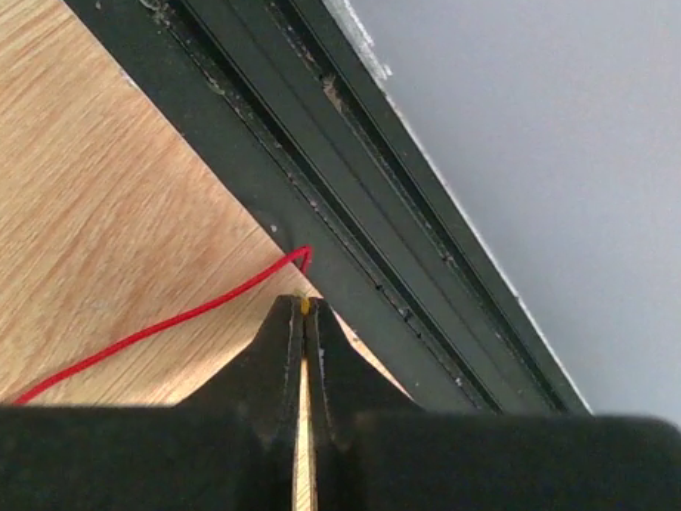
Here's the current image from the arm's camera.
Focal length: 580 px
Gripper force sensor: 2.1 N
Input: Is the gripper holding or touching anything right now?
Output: There seems to be a small yellow-orange bit at the tips of the jaws, but I can't tell for sure whether it's being held.
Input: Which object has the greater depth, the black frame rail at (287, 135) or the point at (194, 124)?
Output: The black frame rail at (287, 135)
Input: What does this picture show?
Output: It shows a dark gripper's closed jaws near a thin red strand on a wooden surface, beside a dark grooved track with a grey area beyond it.
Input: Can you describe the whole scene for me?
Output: A dark gripper reaches in from the bottom edge over a light wood-grain surface. A thin red wire or cord runs across the wood and bends near a dark, grooved strip that crosses the view diagonally. Beyond the strip is a plain pale grey area.
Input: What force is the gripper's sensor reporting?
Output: The gripper force sensor reads 2.1 N.
